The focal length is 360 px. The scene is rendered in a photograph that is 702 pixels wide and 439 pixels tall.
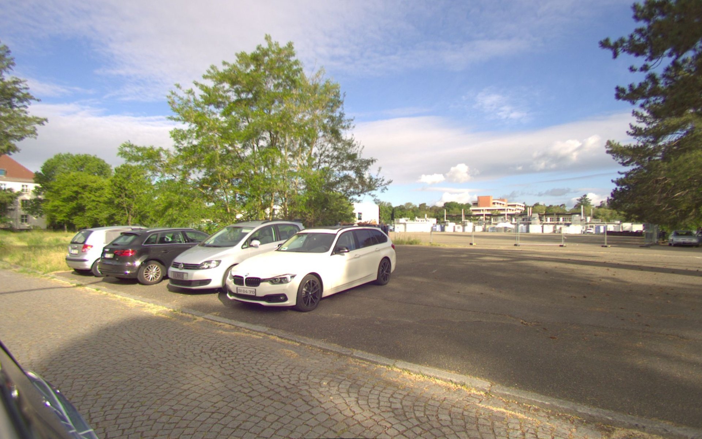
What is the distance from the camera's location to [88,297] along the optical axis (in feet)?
27.1

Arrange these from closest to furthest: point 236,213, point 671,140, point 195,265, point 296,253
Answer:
1. point 296,253
2. point 195,265
3. point 236,213
4. point 671,140

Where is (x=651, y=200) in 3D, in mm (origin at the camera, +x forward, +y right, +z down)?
(35071, 29393, -1664)

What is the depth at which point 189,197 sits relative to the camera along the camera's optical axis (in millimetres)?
17660

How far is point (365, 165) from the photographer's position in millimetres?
21153

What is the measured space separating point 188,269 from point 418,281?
5.53 m

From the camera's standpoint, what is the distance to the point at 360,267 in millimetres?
7830

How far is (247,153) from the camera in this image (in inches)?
708

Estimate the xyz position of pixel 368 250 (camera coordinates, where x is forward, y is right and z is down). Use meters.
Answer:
(8.24, 0.53, 0.69)

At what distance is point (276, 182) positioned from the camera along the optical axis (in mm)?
14443

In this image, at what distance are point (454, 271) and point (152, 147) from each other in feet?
42.2

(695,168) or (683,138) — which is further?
(683,138)

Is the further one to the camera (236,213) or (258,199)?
(236,213)

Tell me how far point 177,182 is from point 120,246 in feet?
24.2

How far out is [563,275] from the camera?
9.86 meters

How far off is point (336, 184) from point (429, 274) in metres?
11.7

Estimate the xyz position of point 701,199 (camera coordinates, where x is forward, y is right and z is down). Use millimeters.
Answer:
(36374, 35486, -1826)

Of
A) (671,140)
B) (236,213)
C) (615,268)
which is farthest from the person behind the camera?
(671,140)

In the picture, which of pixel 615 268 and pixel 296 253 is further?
pixel 615 268

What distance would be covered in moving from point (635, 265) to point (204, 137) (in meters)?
16.1

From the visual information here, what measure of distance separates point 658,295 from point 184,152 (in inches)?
740

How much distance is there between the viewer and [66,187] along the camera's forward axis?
6746cm

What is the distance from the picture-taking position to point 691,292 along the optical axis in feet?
24.6
